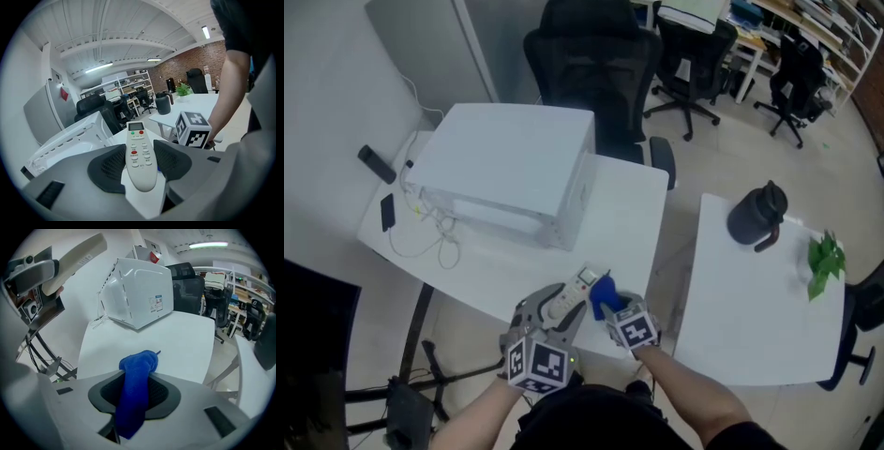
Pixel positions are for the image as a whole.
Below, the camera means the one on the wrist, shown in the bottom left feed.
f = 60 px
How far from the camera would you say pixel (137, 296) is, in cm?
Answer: 19.0 centimetres
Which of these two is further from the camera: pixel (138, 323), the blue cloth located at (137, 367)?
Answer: pixel (138, 323)
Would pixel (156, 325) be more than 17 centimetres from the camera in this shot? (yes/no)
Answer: yes
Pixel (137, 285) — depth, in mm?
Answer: 174 millimetres
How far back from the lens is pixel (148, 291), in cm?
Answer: 20.4 centimetres
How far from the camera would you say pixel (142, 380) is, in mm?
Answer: 84 millimetres
